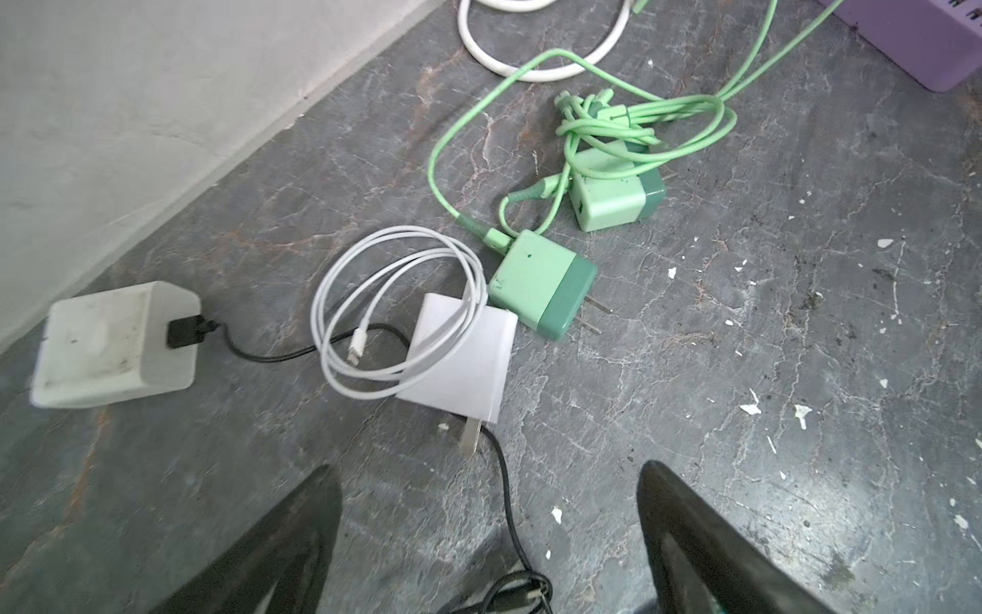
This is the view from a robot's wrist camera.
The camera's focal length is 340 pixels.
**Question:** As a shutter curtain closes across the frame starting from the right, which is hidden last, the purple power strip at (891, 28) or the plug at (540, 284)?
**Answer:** the plug

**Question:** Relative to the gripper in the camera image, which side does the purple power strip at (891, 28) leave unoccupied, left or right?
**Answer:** left

